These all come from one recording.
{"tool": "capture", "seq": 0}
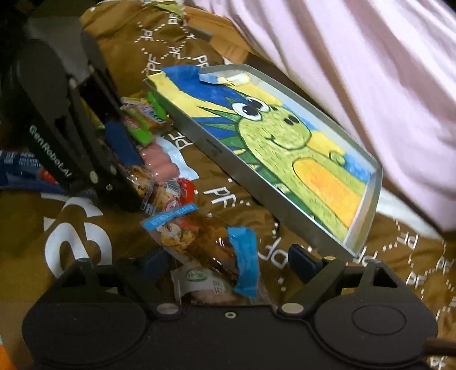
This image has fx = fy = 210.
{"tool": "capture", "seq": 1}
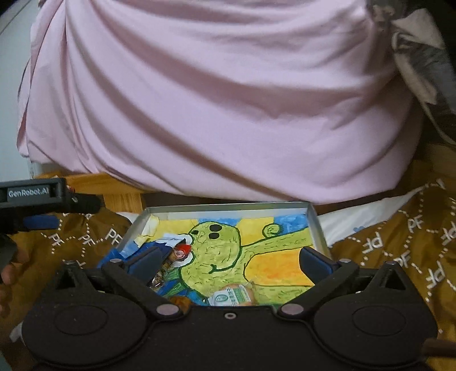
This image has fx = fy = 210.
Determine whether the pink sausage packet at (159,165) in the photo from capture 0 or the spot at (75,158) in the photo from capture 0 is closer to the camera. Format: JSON {"result": "spot at (75,158) in the photo from capture 0"}
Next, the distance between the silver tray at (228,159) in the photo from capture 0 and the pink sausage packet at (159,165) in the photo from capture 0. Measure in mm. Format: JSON {"result_mm": 70}
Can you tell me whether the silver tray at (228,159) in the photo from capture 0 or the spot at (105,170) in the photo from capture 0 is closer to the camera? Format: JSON {"result": "spot at (105,170) in the photo from capture 0"}
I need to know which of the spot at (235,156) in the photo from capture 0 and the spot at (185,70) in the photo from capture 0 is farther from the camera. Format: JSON {"result": "spot at (185,70) in the photo from capture 0"}
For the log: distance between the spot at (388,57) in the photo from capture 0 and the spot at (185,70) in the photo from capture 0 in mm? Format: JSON {"result_mm": 391}
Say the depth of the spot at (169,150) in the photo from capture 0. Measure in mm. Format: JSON {"result_mm": 228}
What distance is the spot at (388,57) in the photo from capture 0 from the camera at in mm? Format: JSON {"result_mm": 263}
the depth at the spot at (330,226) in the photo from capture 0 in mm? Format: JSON {"result_mm": 227}
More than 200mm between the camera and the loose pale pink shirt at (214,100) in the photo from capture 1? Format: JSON {"result": true}
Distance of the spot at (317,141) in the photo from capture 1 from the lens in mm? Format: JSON {"result_mm": 402}
